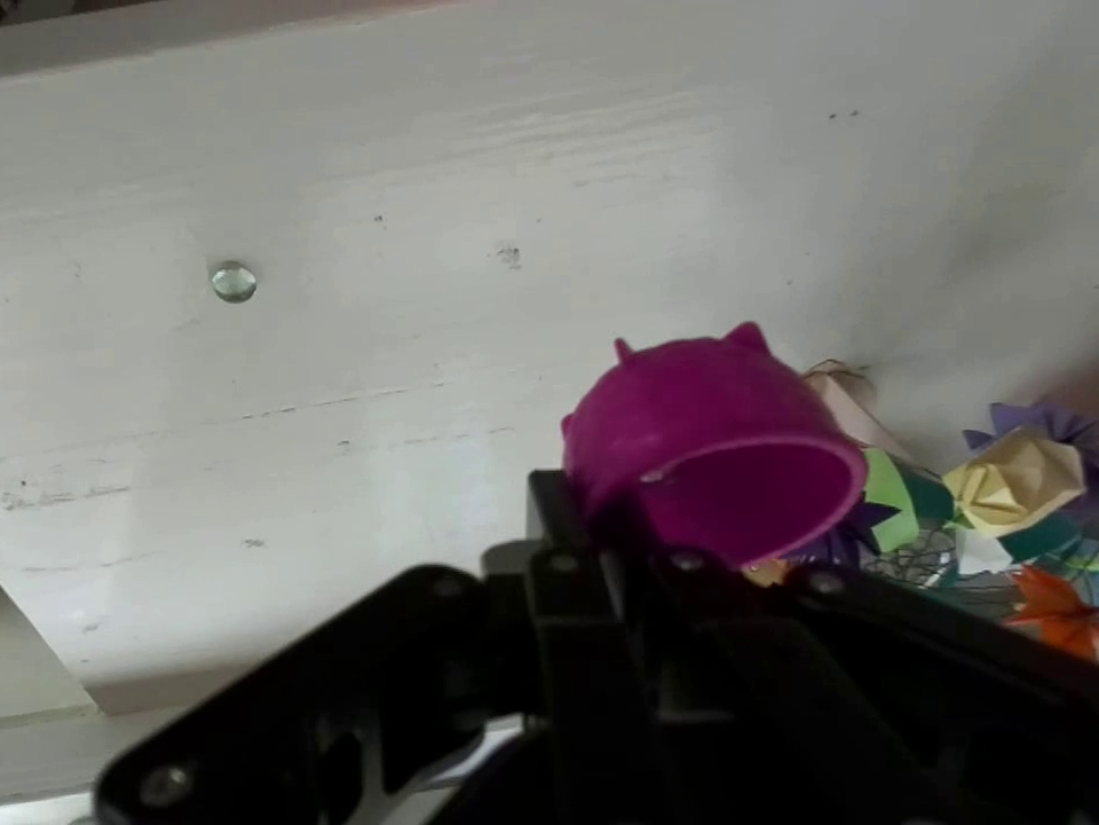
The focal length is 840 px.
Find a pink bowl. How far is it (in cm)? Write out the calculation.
Location: (695, 400)
Edge pixels: (564, 470), (843, 431)
Span in the image = sqrt((843 - 564)^2 + (470 - 431)^2) = 282 px
Real span ≈ 5.1 cm
Distance from the camera = focal length * real span / span in the image = 840 * 5.1 / 282 = 15.2 cm
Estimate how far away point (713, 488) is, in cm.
19.5
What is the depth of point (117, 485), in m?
0.456
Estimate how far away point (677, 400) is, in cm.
15.4
